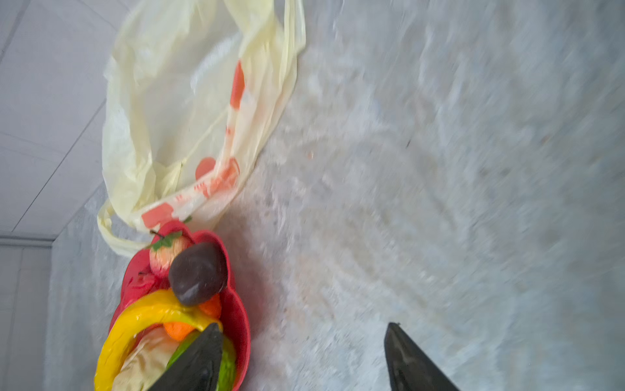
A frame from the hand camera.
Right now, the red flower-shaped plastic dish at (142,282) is 10.3 in from the gripper tips.
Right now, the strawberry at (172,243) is 9.0 in from the gripper tips.
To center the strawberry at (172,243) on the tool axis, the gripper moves 6.2 in left and 2.6 in down.
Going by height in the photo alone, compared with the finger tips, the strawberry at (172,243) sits higher.
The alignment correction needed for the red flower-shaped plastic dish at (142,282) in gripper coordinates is 7.8 in left and 4.2 in down.
